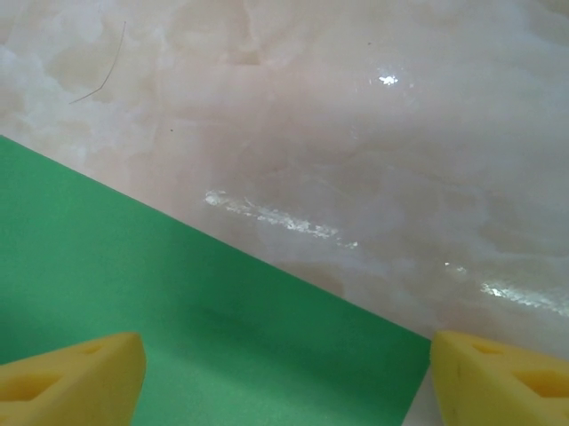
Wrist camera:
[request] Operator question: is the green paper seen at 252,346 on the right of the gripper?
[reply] no
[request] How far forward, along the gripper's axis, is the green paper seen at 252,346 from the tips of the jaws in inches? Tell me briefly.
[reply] 0.4 inches.
